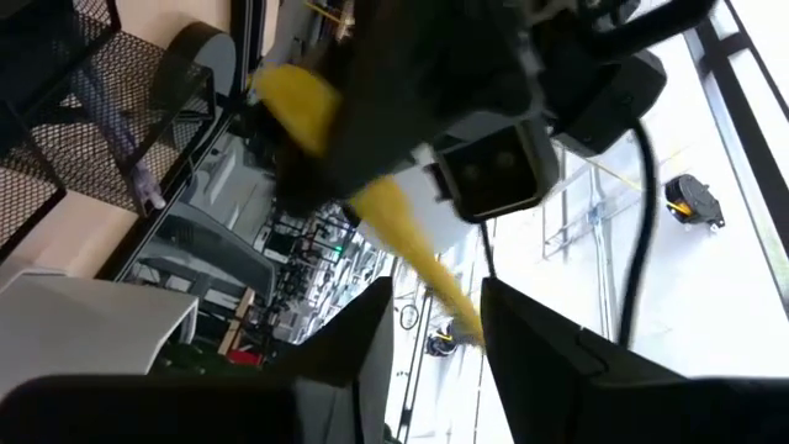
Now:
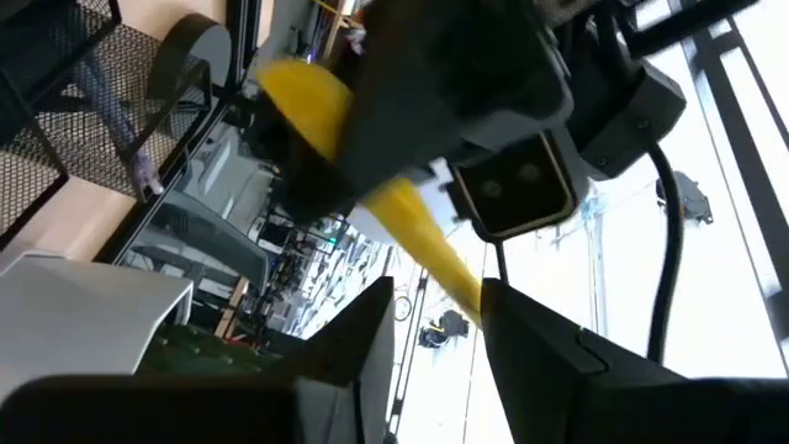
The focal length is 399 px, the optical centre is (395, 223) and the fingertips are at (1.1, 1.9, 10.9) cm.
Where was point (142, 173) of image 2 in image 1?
[142, 186]
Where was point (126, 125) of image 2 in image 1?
[125, 136]
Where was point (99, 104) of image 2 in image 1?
[97, 114]
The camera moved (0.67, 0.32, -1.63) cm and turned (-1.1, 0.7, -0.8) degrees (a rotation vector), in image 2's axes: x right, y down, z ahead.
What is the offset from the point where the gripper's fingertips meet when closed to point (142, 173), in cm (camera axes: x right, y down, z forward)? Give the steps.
Same point in image 1: (142, 186)
Lens distortion: small
Corrected for the turn = (142, 186) rotated by (1.1, -0.7, 0.8) degrees = (135, 174)
Parallax in x = 135 − 142 = -7 px, too small to triangulate
Estimated depth ≈ 25.0 cm
Right of the camera ≈ -16.1 cm
Down from the camera ≈ -3.2 cm
From the fingertips = (right, down, depth) − fingertips = (-16.1, -3.2, 25.0) − (1.1, 1.9, 10.9) = (-17.2, -5.1, 14.1) cm
Between the fingers? no
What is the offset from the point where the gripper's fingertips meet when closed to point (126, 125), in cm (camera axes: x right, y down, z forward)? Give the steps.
Same point in image 1: (125, 136)
Lens distortion: small
Corrected for the turn = (125, 136) rotated by (1.1, -0.7, 0.8) degrees = (118, 123)
Parallax in x = 118 − 126 = -8 px, too small to triangulate
Estimated depth ≈ 25.0 cm
Right of the camera ≈ -17.1 cm
Down from the camera ≈ -6.3 cm
From the fingertips = (right, down, depth) − fingertips = (-17.1, -6.3, 25.0) − (1.1, 1.9, 10.9) = (-18.2, -8.2, 14.1) cm
Between the fingers? no
